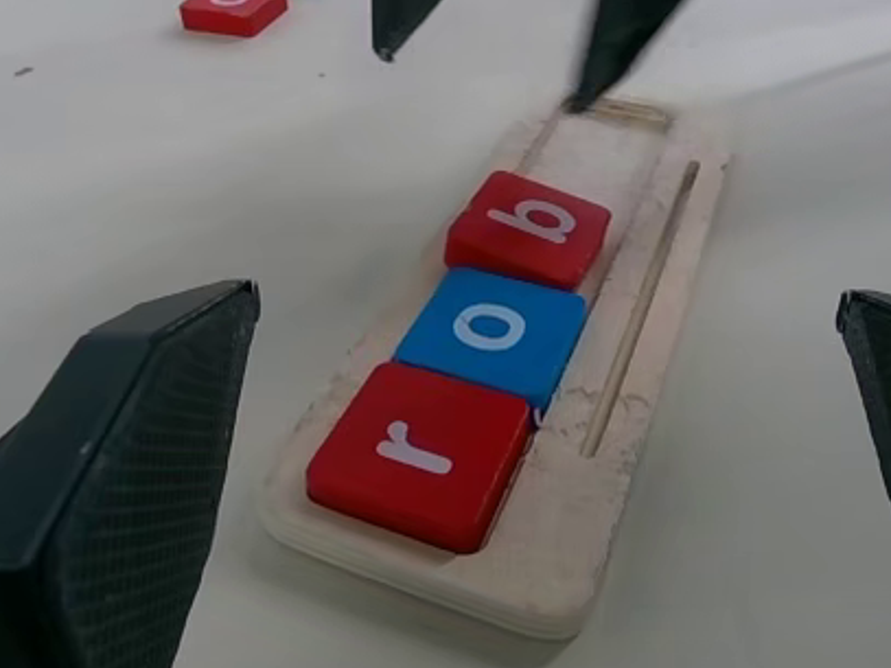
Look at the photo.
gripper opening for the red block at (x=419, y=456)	3.5 cm.
